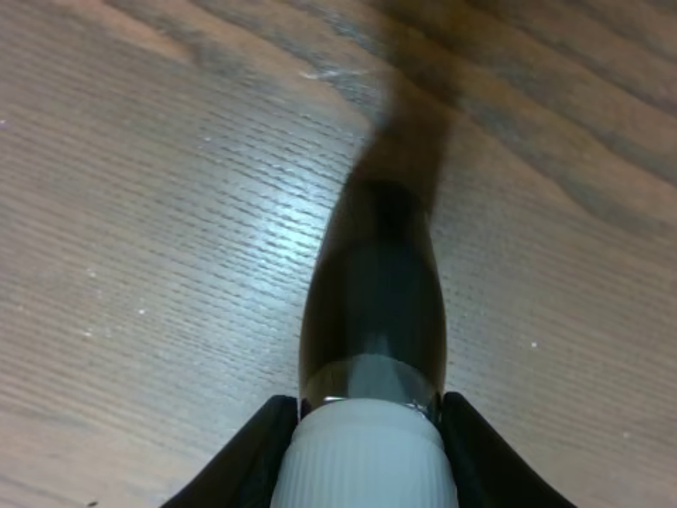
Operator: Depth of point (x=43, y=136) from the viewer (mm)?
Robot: Approximately 161 mm.
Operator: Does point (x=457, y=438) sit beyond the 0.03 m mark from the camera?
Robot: Yes.
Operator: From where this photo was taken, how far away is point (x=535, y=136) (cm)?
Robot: Approximately 14.1 cm.
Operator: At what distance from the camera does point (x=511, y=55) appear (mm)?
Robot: Approximately 132 mm.
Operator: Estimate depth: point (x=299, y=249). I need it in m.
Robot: Approximately 0.169 m.
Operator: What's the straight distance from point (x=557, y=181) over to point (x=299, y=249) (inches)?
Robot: Approximately 3.6 in.
